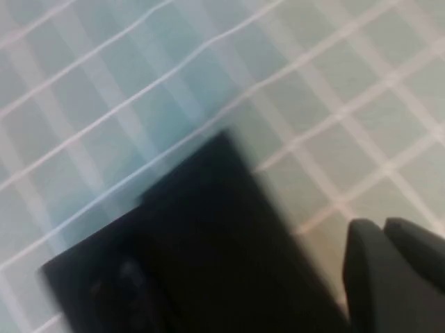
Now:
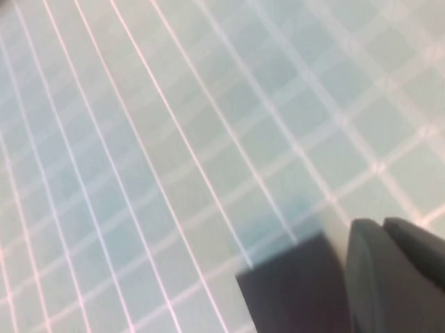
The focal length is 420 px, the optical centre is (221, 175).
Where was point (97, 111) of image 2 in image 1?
out of view
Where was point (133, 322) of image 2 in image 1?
out of view
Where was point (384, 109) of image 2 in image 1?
[194, 53]
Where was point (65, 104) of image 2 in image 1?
out of view
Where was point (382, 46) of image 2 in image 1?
out of view
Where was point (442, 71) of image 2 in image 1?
[250, 11]
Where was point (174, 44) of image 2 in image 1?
out of view
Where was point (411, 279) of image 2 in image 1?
on the gripper
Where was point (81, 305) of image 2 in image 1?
out of view
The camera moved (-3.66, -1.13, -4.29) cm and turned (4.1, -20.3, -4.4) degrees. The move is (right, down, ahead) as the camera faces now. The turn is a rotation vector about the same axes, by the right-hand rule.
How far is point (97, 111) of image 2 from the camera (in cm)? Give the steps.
Match in image 1: out of view, so can't triangulate
Depth ≈ 50.4 cm
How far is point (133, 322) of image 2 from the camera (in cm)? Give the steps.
Match in image 1: out of view, so can't triangulate
Depth ≈ 38.7 cm
